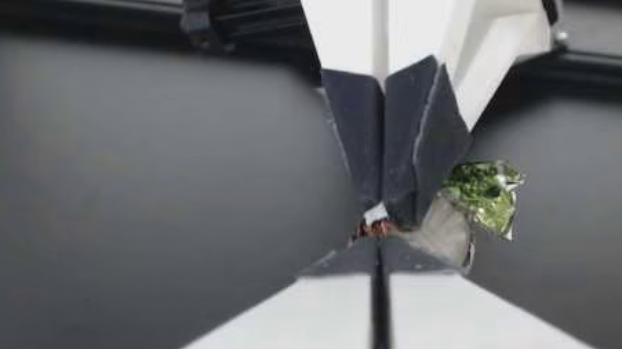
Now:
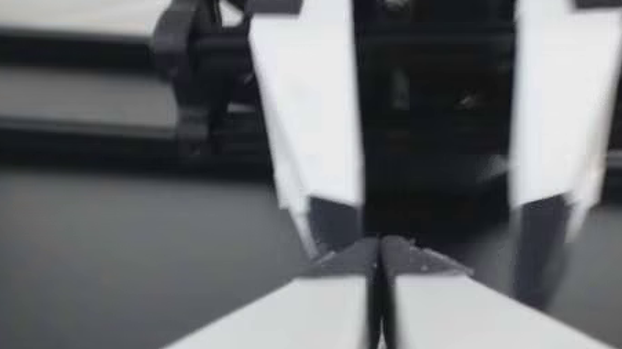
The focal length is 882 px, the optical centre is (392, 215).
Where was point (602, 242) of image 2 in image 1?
[608, 135]
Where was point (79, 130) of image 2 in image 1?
[105, 2]
